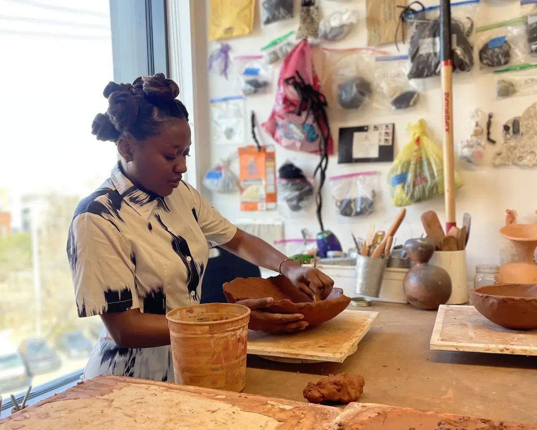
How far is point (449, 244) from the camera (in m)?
1.94
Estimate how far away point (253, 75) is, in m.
2.81
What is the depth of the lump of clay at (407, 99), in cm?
240.2
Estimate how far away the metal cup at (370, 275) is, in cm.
193.2
